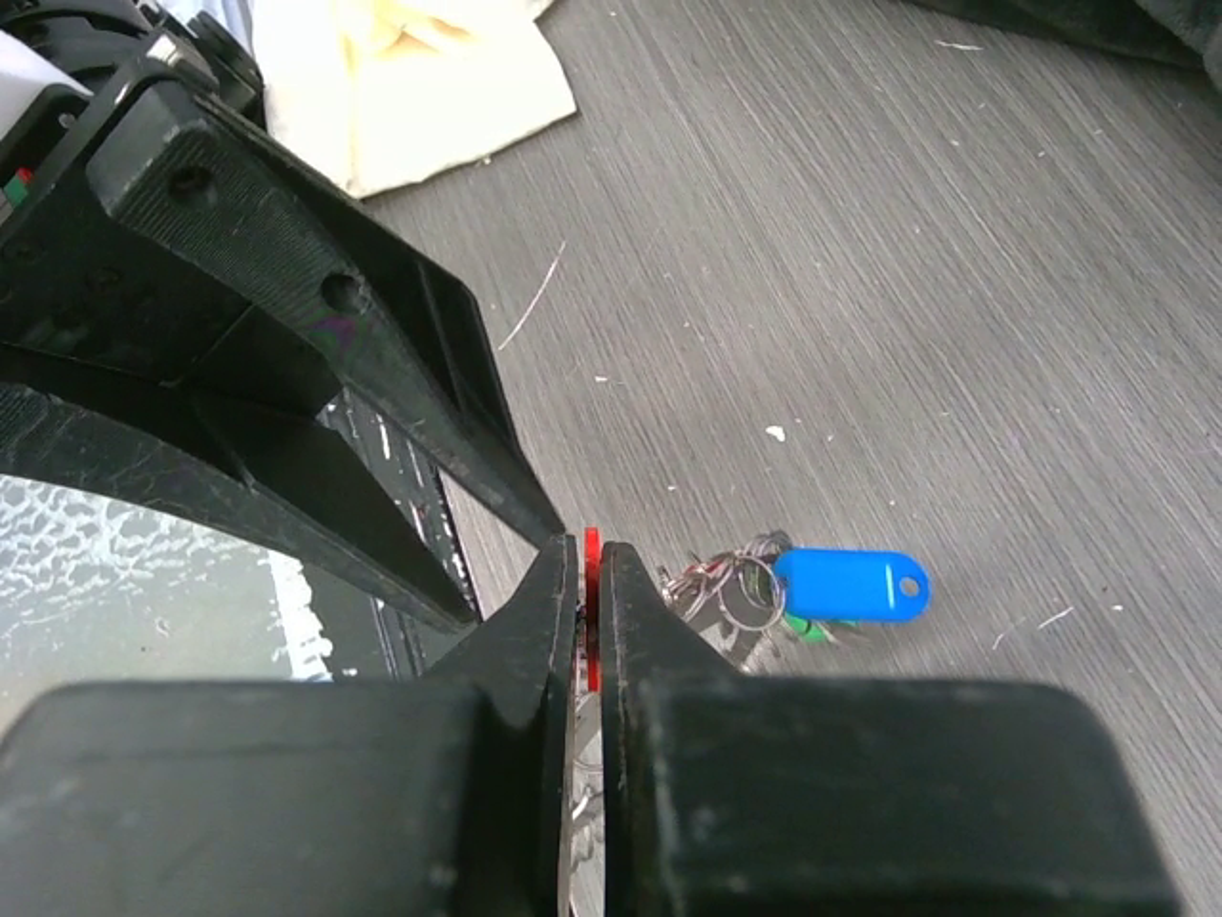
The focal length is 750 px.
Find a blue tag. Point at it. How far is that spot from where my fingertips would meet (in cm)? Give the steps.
Where the fingertips would meet: at (589, 557), depth ≈ 14.9 cm
Blue tag: at (863, 587), depth ≈ 22.8 cm
Ahead = object depth − fingertip depth = 22.8 − 14.9 = 7.9 cm
Right of the fingertips ≈ 8.2 cm
Down from the fingertips ≈ 1.9 cm
Straight-line distance = √(ahead² + right² + down²) = √(7.9² + 8.2² + 1.9²) = 11.5 cm
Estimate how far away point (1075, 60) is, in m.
0.391
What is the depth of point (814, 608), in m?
0.228
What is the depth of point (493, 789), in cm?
5.0
